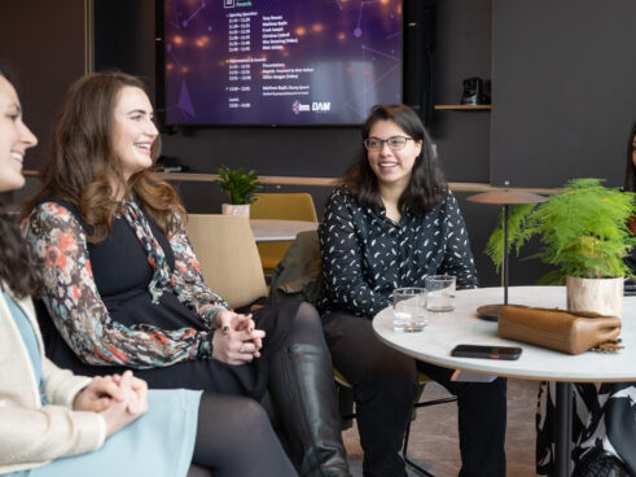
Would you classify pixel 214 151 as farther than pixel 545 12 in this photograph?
Yes

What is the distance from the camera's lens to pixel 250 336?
2.15 m

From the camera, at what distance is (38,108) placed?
7133 mm

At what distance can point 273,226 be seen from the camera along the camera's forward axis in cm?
407

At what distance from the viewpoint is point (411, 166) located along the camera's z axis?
2.77 m

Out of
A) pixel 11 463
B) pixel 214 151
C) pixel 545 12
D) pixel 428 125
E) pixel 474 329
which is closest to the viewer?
pixel 11 463

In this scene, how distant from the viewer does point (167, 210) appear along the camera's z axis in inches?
93.1

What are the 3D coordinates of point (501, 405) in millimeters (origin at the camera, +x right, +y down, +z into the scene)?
(560, 507, 2463)

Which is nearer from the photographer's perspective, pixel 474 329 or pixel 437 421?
pixel 474 329

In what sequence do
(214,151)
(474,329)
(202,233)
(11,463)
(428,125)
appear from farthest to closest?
1. (214,151)
2. (428,125)
3. (202,233)
4. (474,329)
5. (11,463)

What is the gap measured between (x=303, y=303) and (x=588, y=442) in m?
0.92

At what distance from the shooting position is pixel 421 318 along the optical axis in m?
2.06

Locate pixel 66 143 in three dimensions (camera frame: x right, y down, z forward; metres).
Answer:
(-0.63, -0.25, 2.20)

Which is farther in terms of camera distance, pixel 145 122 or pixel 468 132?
pixel 468 132

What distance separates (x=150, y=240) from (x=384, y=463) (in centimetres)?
92

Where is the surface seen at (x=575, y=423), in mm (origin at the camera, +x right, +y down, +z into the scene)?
(783, 564, 2434)

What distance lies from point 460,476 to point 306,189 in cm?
360

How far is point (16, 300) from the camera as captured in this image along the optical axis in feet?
5.30

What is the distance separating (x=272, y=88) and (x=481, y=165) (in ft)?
5.39

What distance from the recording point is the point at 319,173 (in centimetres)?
590

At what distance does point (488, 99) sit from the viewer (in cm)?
501

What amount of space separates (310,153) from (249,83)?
2.20 ft

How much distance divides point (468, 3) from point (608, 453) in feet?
11.7
